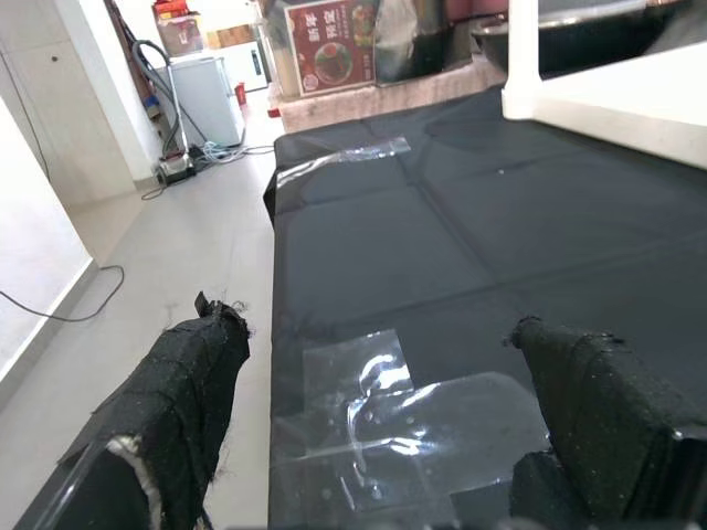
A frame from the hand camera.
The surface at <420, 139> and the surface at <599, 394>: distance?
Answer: ~51.9 cm
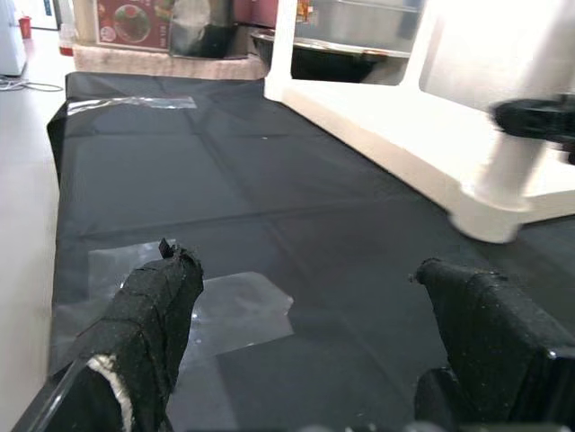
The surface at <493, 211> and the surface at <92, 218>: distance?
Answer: ~29.5 cm
